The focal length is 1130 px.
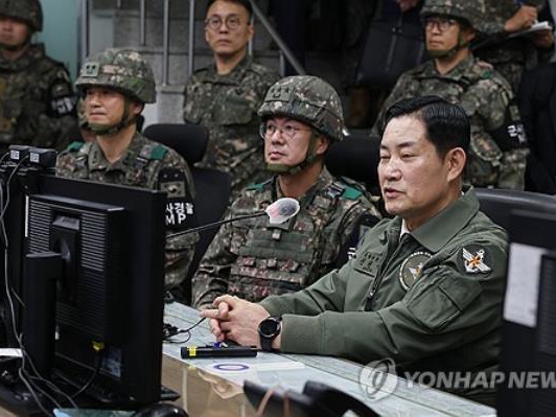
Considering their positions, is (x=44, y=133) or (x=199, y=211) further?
(x=44, y=133)

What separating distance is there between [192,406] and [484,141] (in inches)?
118

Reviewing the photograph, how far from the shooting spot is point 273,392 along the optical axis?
1640 millimetres

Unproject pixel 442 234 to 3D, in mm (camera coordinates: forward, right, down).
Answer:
(2769, 405, 64)

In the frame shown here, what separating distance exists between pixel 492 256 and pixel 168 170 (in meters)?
1.90

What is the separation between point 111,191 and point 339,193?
1.68 meters

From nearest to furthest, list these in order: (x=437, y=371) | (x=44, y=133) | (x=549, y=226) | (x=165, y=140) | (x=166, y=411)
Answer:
(x=549, y=226) → (x=166, y=411) → (x=437, y=371) → (x=165, y=140) → (x=44, y=133)

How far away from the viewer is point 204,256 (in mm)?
3824

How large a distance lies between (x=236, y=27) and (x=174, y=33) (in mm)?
1460

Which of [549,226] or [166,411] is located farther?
[166,411]

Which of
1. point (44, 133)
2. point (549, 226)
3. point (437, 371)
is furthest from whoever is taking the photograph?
point (44, 133)

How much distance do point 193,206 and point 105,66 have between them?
69 cm

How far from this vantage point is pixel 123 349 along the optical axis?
2060mm

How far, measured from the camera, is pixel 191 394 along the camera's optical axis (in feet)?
7.55

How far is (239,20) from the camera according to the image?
5.50m

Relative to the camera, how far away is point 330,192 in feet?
12.1

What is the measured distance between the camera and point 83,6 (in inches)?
270

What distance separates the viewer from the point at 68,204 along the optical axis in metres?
2.15

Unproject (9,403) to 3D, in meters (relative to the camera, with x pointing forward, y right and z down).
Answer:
(2.22, -0.53, 0.38)

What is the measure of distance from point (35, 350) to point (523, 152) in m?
3.13

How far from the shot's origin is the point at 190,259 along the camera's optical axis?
4183mm

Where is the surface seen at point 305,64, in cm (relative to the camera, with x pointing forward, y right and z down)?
(695, 17, -89)

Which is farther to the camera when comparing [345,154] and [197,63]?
[197,63]
